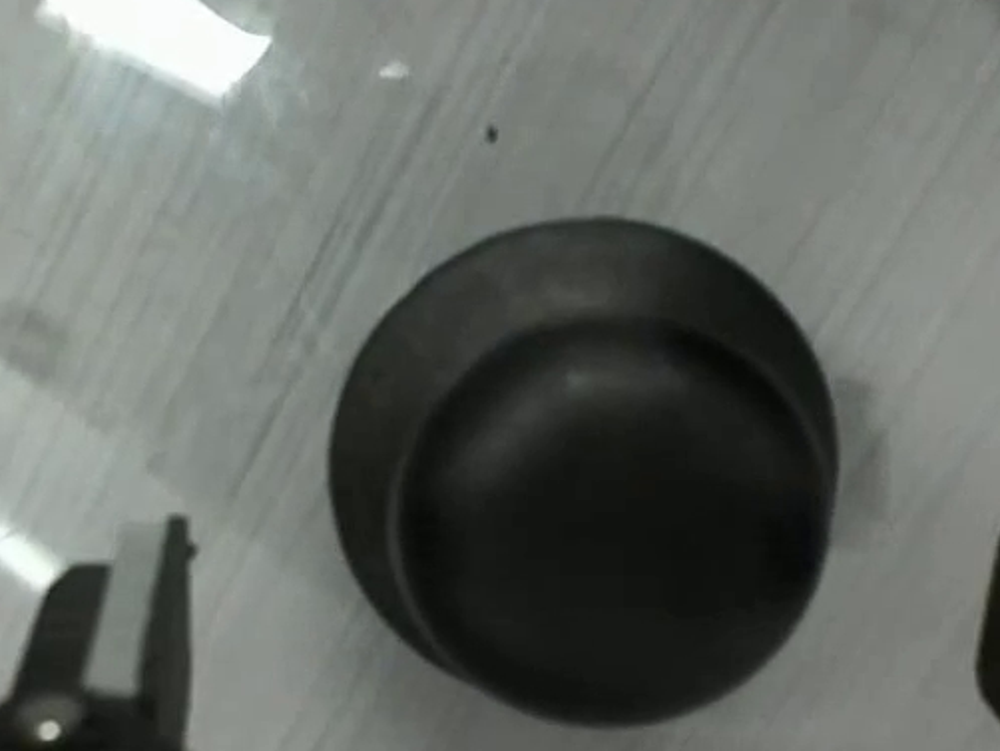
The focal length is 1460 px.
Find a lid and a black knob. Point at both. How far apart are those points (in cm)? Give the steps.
Lid: pixel (459, 114), depth: about 19.7 cm
Black knob: pixel (584, 433), depth: about 14.8 cm
Offset across the image: about 4.3 cm
Depth offset = 19.7 - 14.8 = 4.9 cm
Distance = sqrt(offset across the image^2 + depth offset^2) = sqrt(4.3^2 + 4.9^2) = 6.5 cm
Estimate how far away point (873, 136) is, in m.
0.194
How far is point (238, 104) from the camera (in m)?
0.198
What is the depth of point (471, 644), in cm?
15.6
